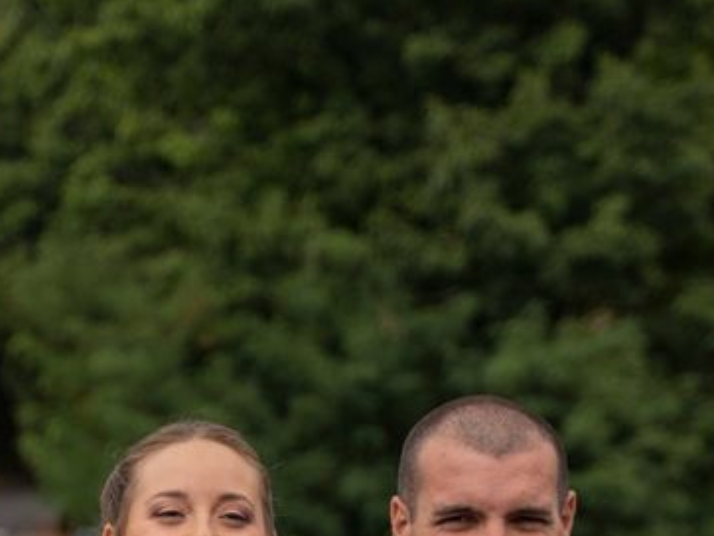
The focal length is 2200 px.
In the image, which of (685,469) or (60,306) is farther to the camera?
(60,306)

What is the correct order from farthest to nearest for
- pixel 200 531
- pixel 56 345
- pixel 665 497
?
pixel 56 345, pixel 665 497, pixel 200 531

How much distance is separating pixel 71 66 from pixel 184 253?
3017mm

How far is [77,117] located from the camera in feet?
90.7

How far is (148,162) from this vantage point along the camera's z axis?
2608 centimetres

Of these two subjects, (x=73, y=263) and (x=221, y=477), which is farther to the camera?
(x=73, y=263)

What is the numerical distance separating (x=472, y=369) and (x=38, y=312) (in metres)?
8.91

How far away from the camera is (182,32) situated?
22.1 metres

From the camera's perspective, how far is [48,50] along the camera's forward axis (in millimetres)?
26216

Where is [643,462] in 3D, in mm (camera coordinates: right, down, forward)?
(2562, 1736, 19694)

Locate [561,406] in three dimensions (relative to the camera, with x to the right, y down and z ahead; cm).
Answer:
(183, 125, 1974)

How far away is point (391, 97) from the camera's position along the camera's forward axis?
2242 centimetres

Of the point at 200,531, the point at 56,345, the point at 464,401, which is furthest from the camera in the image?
the point at 56,345

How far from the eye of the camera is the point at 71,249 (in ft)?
87.5

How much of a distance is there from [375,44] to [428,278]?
2445 mm

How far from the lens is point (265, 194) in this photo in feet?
73.0

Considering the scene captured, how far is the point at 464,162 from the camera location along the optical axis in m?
20.4

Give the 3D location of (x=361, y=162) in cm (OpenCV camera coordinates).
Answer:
(5, -105, 2189)

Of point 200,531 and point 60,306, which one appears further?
point 60,306

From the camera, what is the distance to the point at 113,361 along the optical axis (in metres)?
21.7

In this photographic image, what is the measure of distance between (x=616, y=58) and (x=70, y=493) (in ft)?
25.3

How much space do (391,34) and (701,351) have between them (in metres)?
4.38

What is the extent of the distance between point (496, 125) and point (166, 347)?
160 inches
